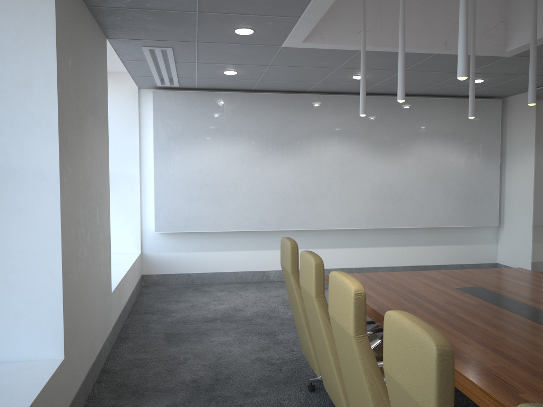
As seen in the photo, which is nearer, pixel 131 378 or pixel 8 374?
pixel 8 374

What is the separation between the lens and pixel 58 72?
134 inches

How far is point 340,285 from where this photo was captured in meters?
2.53

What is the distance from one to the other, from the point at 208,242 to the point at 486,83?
5515 mm

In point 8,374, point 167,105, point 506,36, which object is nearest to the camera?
point 8,374

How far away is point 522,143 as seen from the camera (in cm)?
877

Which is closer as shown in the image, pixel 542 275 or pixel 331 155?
pixel 542 275

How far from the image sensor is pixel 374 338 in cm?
430

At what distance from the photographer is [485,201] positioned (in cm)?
919

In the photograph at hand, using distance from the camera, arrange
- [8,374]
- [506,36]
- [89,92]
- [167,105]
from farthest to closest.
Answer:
[167,105] → [506,36] → [89,92] → [8,374]

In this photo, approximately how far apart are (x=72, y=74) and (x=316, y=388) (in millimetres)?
3440

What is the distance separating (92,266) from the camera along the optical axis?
4441 mm

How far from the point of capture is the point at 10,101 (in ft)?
10.9

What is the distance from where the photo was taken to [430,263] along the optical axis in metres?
9.30

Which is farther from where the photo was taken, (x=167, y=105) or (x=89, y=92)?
(x=167, y=105)

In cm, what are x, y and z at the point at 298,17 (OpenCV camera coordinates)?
(26, -182, 460)

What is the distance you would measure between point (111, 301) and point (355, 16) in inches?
172

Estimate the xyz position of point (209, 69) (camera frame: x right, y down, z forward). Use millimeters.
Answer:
(-892, -1942, 6793)

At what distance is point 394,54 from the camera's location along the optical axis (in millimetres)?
6018

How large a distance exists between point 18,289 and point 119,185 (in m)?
5.00

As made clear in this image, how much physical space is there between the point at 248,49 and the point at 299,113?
9.44ft

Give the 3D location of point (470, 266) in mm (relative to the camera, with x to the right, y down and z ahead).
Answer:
(3996, 1272, 9438)

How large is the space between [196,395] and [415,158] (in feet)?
20.9
